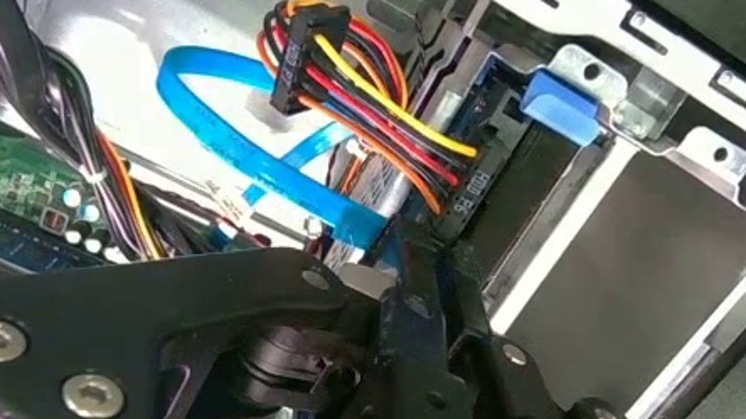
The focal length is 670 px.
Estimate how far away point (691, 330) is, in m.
0.164
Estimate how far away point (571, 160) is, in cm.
15.3
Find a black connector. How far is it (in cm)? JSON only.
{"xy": [312, 21], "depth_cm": 14.2}
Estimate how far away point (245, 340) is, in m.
0.104
